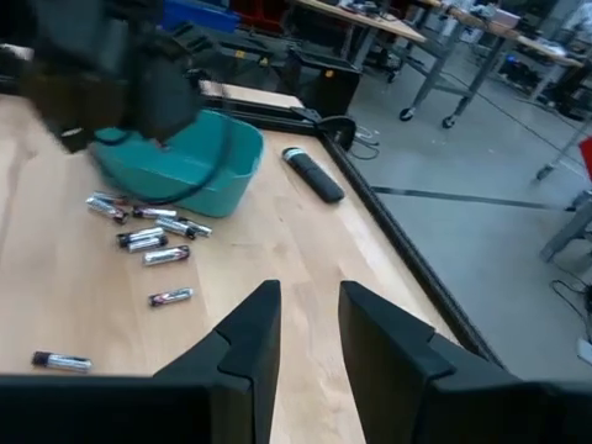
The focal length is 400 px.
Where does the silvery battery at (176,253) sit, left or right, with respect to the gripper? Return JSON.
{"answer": "left"}

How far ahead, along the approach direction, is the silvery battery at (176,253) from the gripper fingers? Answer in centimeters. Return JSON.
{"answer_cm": 30.4}

